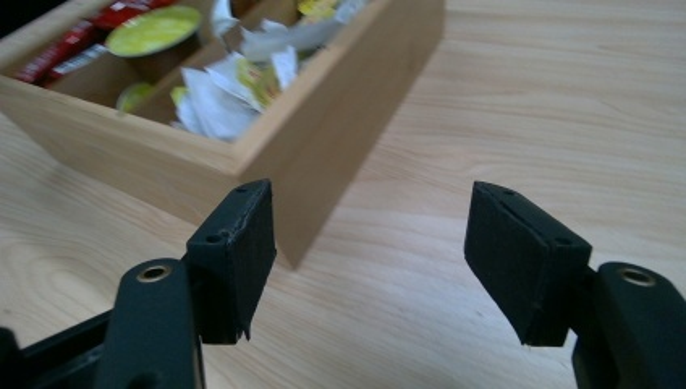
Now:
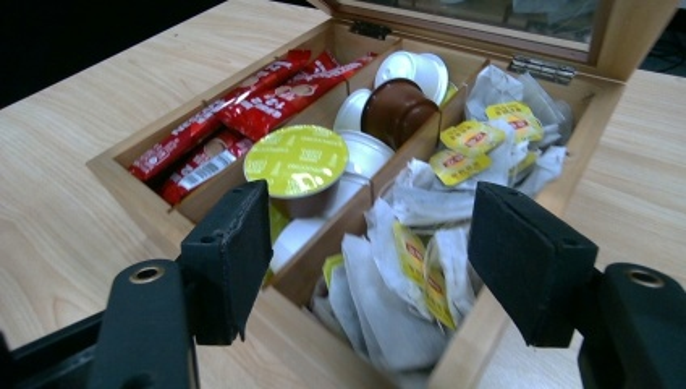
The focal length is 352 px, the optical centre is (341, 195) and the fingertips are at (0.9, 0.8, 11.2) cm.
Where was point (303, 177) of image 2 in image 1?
[159, 39]
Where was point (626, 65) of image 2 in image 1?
out of view
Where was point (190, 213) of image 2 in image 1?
[66, 90]
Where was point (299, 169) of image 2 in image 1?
[156, 35]
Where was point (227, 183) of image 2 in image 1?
[100, 67]
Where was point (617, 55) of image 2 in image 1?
out of view
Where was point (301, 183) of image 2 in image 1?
[157, 43]
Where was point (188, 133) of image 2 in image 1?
[64, 40]
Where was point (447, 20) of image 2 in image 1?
out of view
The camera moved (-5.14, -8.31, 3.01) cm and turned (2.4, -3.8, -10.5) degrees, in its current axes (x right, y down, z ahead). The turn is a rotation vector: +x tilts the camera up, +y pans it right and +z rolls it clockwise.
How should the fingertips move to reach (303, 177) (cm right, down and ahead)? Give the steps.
Same point in image 1: (159, 39)
Lens distortion: small
Corrected for the turn = (159, 39) rotated by (-2.4, 3.8, 10.5) degrees = (219, 34)
Shift in y = 34 - 177 = -143 px
Pixels from centre = 34 - 195 = -161 px
Depth = (focal length × move down - pixels from centre × move ahead) / shift = (352 × (-8.31) - (-161) × 3.01) / (-143) = (-2925.12 - (-484.61)) / (-143) = -2440.51 / (-143) = 17.1 cm
Right of the camera = (x - centre x) × depth / focal length = (303 - 341) × 17.1 / 352 = -1.8 cm
Down from the camera = (y - centre y) × depth / focal length = (177 - 195) × 17.1 / 352 = -0.9 cm
From the fingertips = (right, down, depth) - fingertips = (-1.8, -0.9, 17.1) - (0.9, 0.8, 11.2) = (-2.7, -1.7, 5.9) cm
Would closing now pinch that exact spot? no
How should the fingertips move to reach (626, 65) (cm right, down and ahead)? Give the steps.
Same point in image 1: out of view, so can't triangulate
Estimated depth ≈ 17.9 cm
Right of the camera ≈ 14.7 cm
Down from the camera ≈ -6.7 cm
From the fingertips = (right, down, depth) - fingertips = (14.7, -6.7, 17.9) - (0.9, 0.8, 11.2) = (13.8, -7.5, 6.7) cm
Would closing now pinch that exact spot? no
